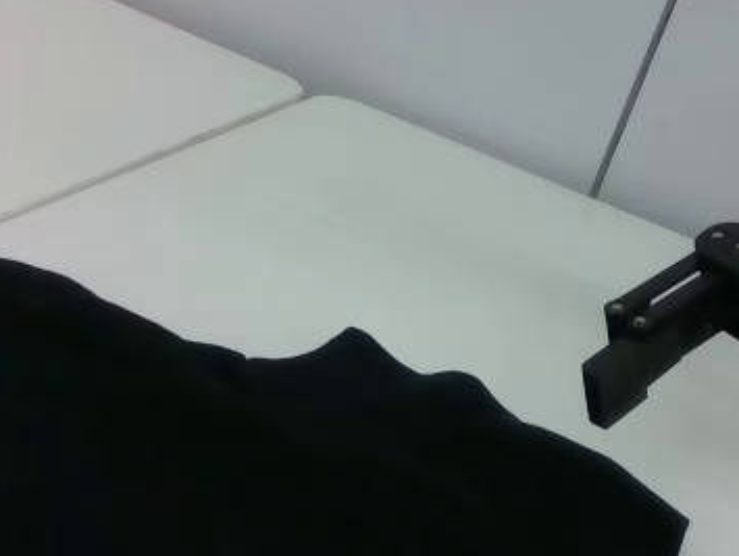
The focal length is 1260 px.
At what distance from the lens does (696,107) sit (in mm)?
819

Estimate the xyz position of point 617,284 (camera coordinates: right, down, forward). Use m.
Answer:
(0.140, 0.004, 0.720)

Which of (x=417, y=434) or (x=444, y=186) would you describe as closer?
(x=417, y=434)

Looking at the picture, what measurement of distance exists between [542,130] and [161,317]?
0.40 m

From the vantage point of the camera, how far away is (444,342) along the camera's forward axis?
0.59 meters

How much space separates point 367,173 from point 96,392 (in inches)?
13.46

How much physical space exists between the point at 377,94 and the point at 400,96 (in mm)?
17

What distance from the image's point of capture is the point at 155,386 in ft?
1.51

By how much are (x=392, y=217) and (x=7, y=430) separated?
12.94 inches

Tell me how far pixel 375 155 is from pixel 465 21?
0.12m

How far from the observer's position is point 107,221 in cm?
59.5

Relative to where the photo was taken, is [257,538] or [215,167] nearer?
[257,538]

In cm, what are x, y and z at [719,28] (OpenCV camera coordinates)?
(21.9, -15.6, 79.9)

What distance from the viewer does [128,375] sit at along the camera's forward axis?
0.46 meters

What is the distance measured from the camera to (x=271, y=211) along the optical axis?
0.67 metres

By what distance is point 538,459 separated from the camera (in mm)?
485

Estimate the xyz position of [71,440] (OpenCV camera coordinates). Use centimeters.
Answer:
(-9.9, 5.4, 42.1)

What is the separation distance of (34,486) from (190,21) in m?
0.57

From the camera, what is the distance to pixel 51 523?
384mm

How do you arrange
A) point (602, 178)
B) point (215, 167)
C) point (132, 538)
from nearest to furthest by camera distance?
point (132, 538) < point (215, 167) < point (602, 178)

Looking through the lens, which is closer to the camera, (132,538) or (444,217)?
(132,538)

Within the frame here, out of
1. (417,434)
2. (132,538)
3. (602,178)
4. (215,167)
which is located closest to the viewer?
(132,538)

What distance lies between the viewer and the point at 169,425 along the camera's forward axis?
1.449 feet
